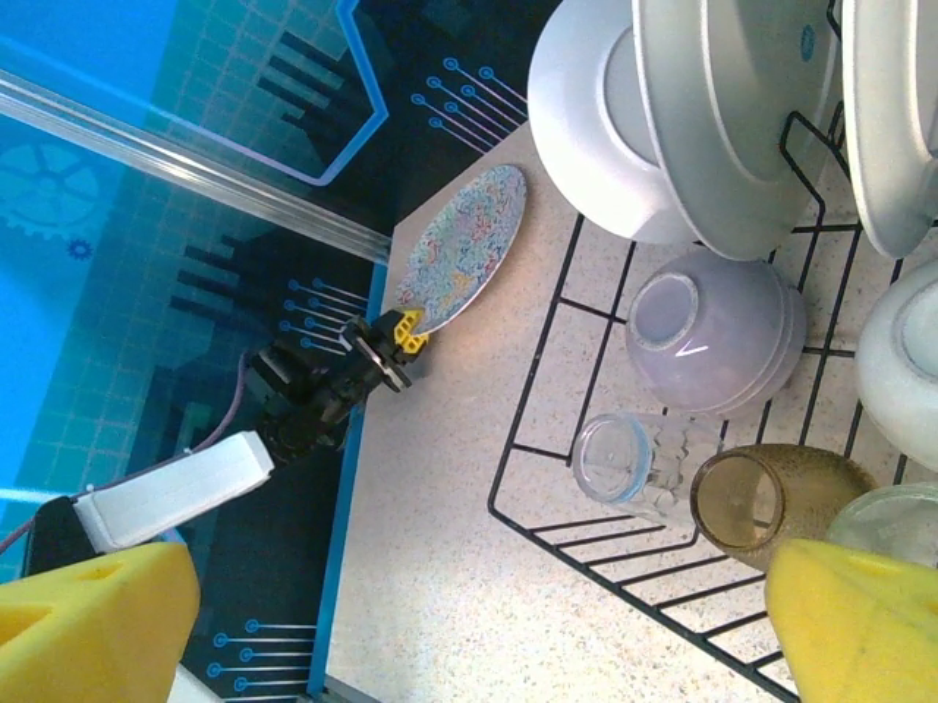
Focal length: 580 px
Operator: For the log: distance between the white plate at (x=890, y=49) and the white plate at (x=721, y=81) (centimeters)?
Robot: 8.5
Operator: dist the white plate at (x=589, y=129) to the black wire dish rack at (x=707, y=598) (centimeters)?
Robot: 32.2
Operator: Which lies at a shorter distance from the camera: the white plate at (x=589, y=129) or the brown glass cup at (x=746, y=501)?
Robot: brown glass cup
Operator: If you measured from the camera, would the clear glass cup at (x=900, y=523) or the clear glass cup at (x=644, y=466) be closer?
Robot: clear glass cup at (x=900, y=523)
